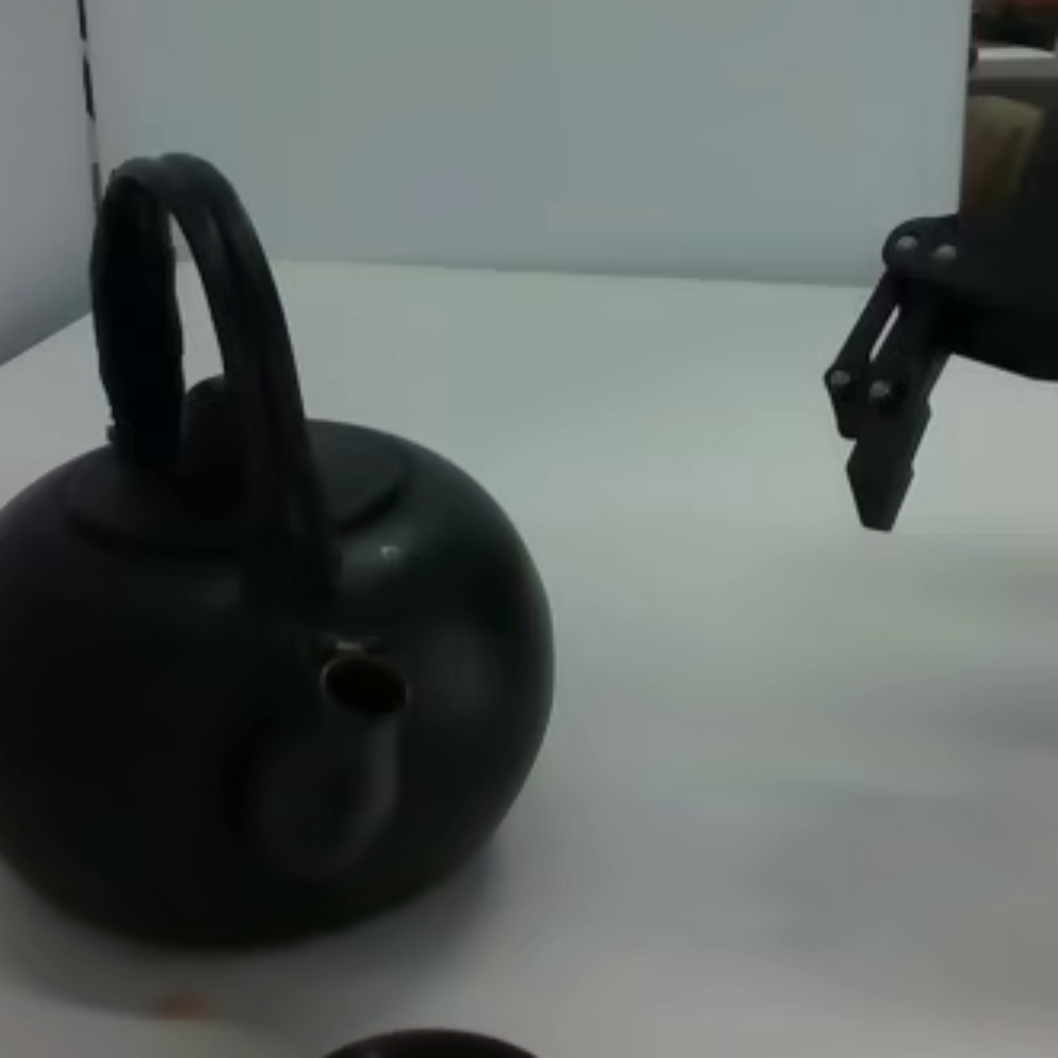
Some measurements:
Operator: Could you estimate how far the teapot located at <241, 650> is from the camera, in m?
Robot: 0.370 m.
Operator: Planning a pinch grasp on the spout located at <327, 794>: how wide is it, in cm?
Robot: 2.4 cm.
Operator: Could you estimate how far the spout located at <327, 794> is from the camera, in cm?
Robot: 36.9 cm.
